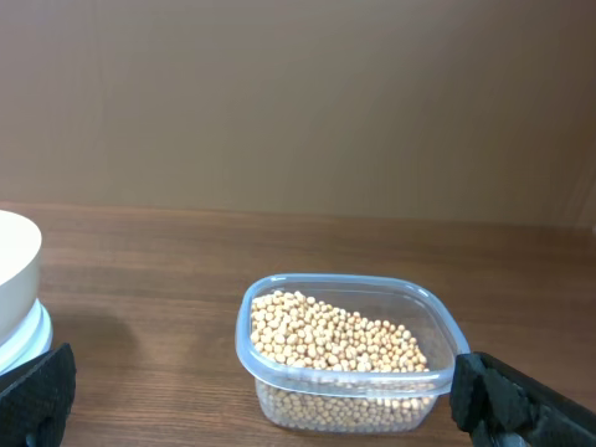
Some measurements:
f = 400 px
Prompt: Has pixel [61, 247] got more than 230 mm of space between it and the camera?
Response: Yes.

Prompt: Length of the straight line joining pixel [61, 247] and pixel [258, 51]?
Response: Approximately 362 mm.

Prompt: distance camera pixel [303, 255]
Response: Approximately 526 mm.

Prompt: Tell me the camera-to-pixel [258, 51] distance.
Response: Approximately 535 mm.

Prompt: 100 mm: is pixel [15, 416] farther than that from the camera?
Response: No.

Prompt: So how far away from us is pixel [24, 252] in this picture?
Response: Approximately 318 mm.

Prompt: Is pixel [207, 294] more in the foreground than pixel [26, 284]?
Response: No.

